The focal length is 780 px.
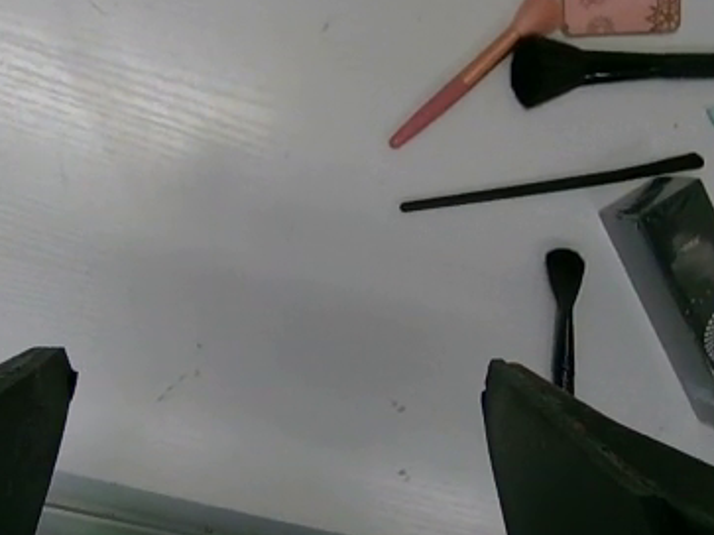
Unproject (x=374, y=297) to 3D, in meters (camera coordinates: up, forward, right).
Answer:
(-0.017, 0.434, 0.009)

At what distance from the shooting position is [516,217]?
44.3 centimetres

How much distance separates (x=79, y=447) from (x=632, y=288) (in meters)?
0.329

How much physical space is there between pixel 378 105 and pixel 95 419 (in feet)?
0.758

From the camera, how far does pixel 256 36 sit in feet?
1.326

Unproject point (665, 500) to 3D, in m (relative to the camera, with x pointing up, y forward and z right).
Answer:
(-0.024, 0.081, 0.032)

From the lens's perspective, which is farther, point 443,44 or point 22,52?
point 443,44

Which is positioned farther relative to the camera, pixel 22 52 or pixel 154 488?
pixel 154 488

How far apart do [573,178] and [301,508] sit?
0.244m

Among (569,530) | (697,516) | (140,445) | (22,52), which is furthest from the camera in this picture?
(140,445)

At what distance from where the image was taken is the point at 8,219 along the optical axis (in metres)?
0.393

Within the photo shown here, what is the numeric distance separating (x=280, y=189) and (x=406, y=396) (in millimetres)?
138

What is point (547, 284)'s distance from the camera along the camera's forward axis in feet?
1.482

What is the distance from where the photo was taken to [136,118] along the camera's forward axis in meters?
0.398

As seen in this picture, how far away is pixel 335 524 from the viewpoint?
0.448 m

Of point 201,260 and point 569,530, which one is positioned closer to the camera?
point 569,530

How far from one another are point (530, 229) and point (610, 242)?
0.050 m

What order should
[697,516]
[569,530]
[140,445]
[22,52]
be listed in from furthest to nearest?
[140,445], [22,52], [569,530], [697,516]

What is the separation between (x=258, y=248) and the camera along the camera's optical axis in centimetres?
41.9

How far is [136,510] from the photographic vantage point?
0.432 meters

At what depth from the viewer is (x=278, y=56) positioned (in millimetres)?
408

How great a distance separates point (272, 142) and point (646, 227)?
0.202 metres

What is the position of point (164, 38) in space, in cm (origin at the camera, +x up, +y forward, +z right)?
(11.9, 39.6, -10.0)
